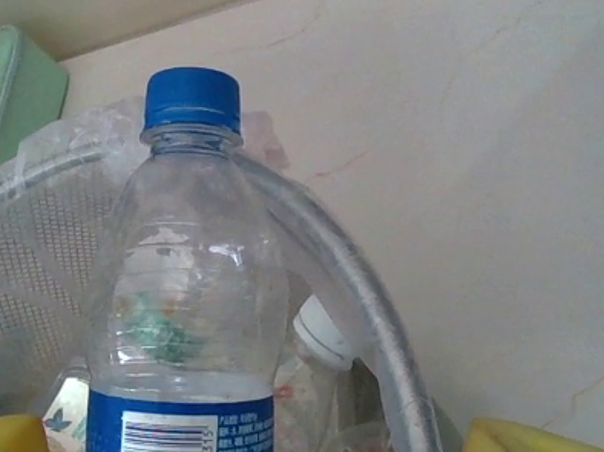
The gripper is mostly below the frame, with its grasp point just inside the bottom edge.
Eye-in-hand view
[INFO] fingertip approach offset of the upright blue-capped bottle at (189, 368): 0.057 m
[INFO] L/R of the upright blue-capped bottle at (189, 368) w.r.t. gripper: left
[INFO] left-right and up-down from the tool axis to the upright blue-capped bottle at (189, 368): 0.017 m left, then 0.033 m down
